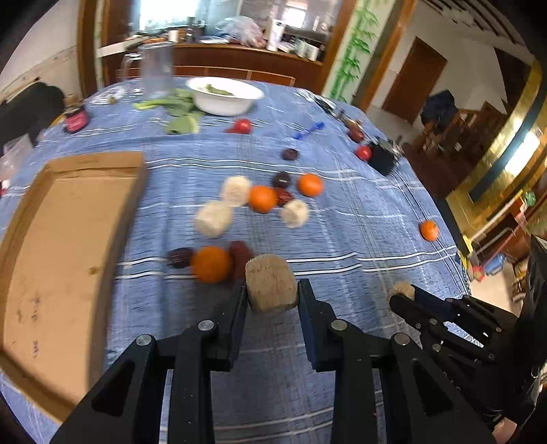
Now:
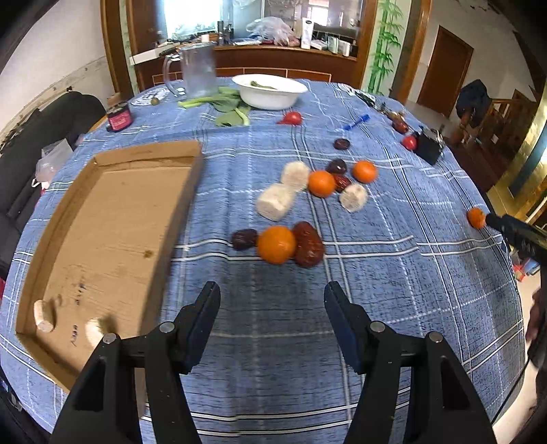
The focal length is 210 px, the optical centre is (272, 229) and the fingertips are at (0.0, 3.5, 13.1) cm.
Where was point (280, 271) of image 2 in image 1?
[214, 290]
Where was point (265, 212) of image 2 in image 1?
[202, 230]
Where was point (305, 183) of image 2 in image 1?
[246, 198]
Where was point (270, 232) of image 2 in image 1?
[204, 251]
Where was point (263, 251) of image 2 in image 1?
[198, 270]
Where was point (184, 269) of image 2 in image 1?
[126, 287]
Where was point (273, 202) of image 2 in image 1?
[209, 220]
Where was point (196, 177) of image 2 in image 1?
[139, 190]
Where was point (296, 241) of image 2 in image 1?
[230, 261]
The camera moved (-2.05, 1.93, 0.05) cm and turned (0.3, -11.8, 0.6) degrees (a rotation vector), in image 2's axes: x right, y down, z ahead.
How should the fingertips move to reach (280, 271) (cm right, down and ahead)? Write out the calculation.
In image 1: (214, 290)
Lens distortion: too large to triangulate
Estimated depth ≈ 18.7 cm
Right of the camera = (x − centre x) × depth ÷ focal length = (280 − 272) × 18.7 ÷ 210 = 0.7 cm
Down from the camera = (y − centre y) × depth ÷ focal length = (271 − 229) × 18.7 ÷ 210 = 3.7 cm
Offset = (right, down, depth) − fingertips = (0.7, 3.7, 18.7) − (0.0, 3.5, 13.1) = (0.7, 0.2, 5.6) cm
Is that point where the fingertips would close? no
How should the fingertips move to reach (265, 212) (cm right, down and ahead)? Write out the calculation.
In image 1: (202, 230)
Lens distortion: small
Without the rotation = (202, 230) rotated by (-0.3, 11.8, -0.6) degrees = (248, 232)
Parallax in y = 232 − 212 = 20 px
Pixels from centre = 232 − 229 = 3 px
Depth = (focal length × move down − pixels from centre × move ahead) ÷ parallax = (210 × 1.93 − 3 × 0.05) ÷ 20 = (405.3 − 0.15) ÷ 20 = 405.15 ÷ 20 = 20.3 cm
Right of the camera = (x − centre x) × depth ÷ focal length = (265 − 272) × 20.3 ÷ 210 = -0.7 cm
Down from the camera = (y − centre y) × depth ÷ focal length = (212 − 229) × 20.3 ÷ 210 = -1.6 cm
Offset = (right, down, depth) − fingertips = (-0.7, -1.6, 20.3) − (0.0, 3.5, 13.1) = (-0.7, -5.1, 7.2) cm
Is that point where the fingertips would close? no
